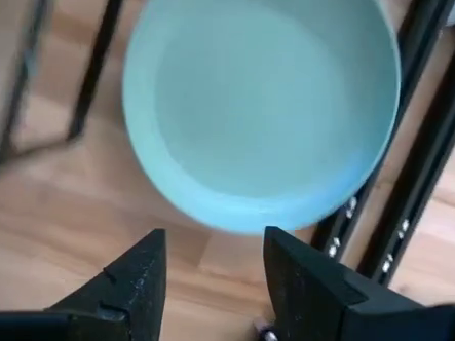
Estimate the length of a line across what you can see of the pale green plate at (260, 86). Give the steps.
Actual size ≈ 19.7 cm
Opposite edges: (125, 116), (393, 116)
Size in the image = 393 − 125 = 268 px
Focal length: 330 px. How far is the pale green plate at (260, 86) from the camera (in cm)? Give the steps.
Depth = focal length × actual size ÷ size in the image = 330 × 19.7 ÷ 268 = 24.3 cm
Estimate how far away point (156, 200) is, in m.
0.27
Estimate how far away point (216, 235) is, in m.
0.28
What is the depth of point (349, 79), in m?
0.26
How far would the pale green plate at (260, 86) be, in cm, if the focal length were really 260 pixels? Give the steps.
Depth = focal length × actual size ÷ size in the image = 260 × 19.7 ÷ 268 = 19.1 cm
